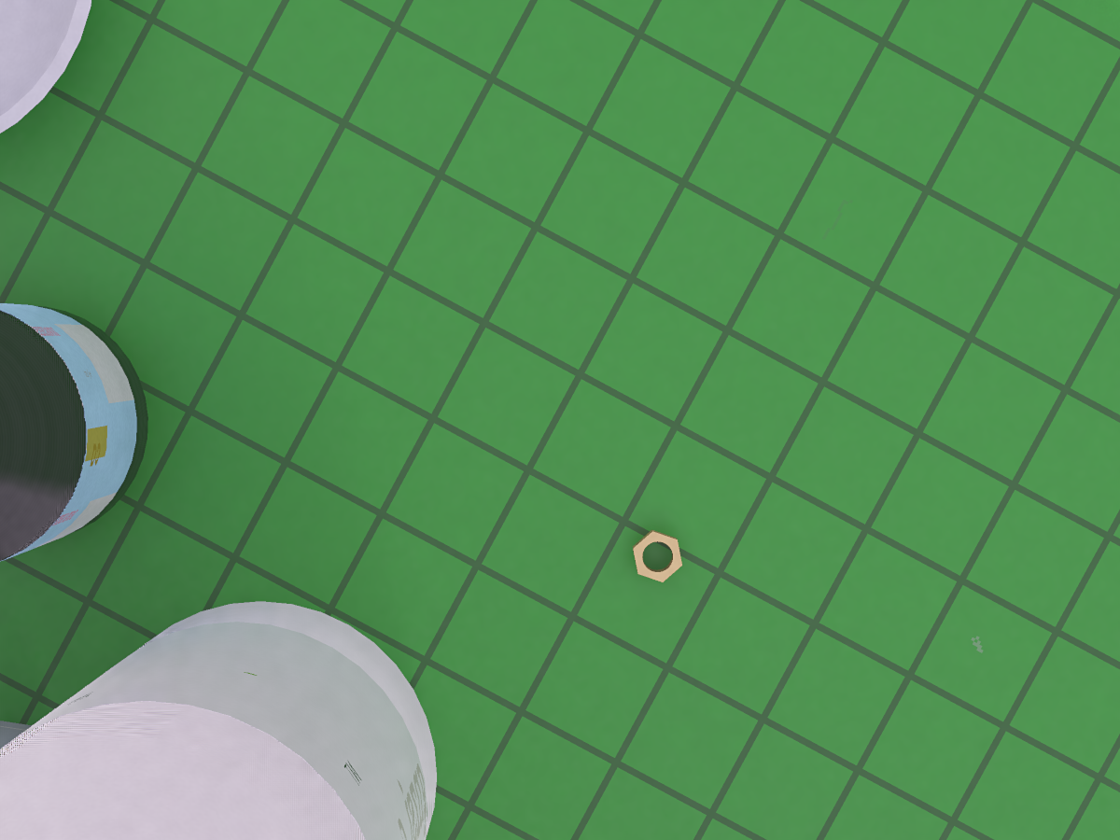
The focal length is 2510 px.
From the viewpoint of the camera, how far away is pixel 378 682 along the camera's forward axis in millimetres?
504

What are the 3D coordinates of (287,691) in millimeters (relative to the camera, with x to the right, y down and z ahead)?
(-47, 47, 433)

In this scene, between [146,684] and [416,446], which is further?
[416,446]

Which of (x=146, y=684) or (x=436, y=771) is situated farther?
(x=436, y=771)

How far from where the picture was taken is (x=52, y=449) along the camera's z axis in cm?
45.2

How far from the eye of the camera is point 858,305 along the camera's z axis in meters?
0.538

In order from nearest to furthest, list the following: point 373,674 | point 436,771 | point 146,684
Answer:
1. point 146,684
2. point 373,674
3. point 436,771

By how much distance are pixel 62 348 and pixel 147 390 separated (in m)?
0.064

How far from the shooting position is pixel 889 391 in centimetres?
53.9

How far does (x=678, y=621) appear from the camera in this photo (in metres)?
0.541

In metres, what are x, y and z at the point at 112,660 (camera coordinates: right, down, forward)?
(-0.097, 0.052, 0.541)

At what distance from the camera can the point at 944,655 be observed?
1.774 feet

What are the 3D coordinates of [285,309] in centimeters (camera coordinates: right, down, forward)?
(-5.9, -2.4, 53.8)

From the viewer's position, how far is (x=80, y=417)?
0.465 m

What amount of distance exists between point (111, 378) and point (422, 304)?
0.233 feet

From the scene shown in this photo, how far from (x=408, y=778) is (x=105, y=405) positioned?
3.74 inches

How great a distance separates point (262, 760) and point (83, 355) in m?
0.143

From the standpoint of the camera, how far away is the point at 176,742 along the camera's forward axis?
1.179 feet

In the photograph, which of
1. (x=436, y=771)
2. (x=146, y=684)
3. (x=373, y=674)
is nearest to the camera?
(x=146, y=684)

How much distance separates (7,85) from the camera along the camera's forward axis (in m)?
0.528

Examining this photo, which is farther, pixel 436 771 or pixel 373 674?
pixel 436 771

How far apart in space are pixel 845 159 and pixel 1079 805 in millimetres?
148

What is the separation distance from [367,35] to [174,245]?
0.061m
